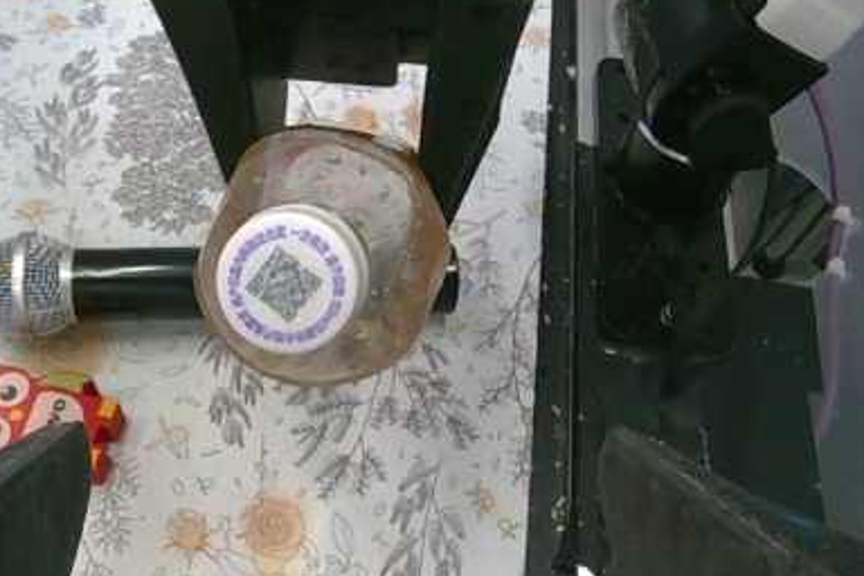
Going to the owl block seen at (14,401) and then back again, does the gripper move leftward first, in the camera's view? Answer: yes
Would the microphone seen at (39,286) be right of centre in a horizontally flipped copy of this image? Answer: yes
If the camera photo were rotated 360 degrees, which side of the microphone would the bottle seen at (322,259) appear on: right or left? Answer: right
When laying out callouts, which side of the owl block seen at (14,401), left or right, is nearer the gripper? Answer: right
